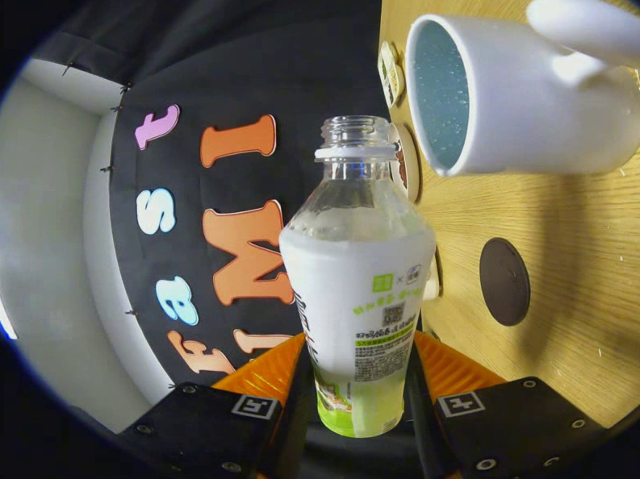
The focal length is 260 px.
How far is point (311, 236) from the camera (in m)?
0.082
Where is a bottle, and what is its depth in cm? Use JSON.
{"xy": [357, 237], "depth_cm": 7.9}
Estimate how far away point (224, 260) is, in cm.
78.7
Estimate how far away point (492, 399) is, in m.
0.059
